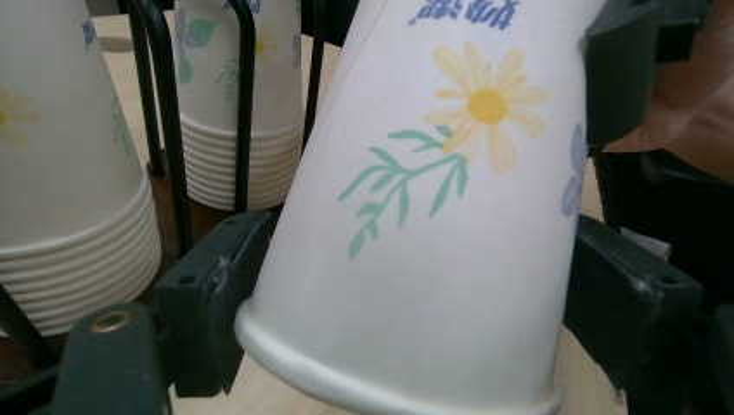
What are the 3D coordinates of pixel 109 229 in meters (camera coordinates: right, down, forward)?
(-0.094, 0.008, 0.136)

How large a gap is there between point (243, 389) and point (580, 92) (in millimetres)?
158

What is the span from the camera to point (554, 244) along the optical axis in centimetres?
5.4

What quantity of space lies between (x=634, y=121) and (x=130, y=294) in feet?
0.601

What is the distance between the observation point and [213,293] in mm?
64

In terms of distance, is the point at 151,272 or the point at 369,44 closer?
the point at 369,44

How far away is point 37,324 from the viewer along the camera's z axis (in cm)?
13.8

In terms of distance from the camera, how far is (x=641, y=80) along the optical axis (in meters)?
0.065

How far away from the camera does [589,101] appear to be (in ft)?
0.219

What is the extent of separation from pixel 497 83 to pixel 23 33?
0.119 meters

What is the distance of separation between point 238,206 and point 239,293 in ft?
0.480

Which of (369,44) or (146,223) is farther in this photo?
(146,223)

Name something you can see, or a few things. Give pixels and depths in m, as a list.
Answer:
- stacks (68, 173): 0.117 m
- cup (431, 217): 0.051 m

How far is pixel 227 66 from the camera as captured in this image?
17.1 centimetres

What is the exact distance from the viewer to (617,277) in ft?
0.212

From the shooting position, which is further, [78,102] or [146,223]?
[146,223]

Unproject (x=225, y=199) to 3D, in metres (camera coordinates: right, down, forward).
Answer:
(-0.080, -0.005, 0.212)

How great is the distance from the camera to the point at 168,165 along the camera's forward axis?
15.3 centimetres
